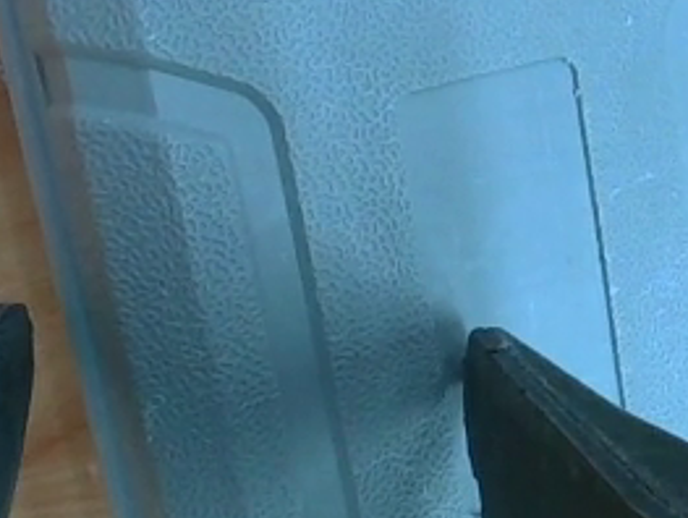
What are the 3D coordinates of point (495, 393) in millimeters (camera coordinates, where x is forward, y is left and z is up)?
(130, -19, -17)

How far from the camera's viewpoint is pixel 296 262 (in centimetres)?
13.9

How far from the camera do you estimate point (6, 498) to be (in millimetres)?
134

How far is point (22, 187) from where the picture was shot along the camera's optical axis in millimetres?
167

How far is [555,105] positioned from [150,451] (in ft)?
0.255

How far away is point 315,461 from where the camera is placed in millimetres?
143

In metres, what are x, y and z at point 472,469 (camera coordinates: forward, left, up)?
(0.155, -0.019, -0.031)

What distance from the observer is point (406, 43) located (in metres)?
0.143

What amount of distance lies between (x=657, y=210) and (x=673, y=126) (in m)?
0.014

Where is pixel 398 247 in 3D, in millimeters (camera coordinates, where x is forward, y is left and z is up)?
(146, -7, 2)

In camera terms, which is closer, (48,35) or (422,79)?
(48,35)

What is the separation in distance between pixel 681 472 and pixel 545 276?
6.6 centimetres

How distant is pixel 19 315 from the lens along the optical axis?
0.469 feet

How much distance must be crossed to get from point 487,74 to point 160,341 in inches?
2.39

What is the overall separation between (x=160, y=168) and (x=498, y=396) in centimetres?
5.1

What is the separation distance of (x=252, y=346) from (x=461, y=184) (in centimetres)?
3.9

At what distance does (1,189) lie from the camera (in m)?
0.165

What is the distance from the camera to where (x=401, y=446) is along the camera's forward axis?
149 millimetres

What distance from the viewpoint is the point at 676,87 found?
0.166 meters
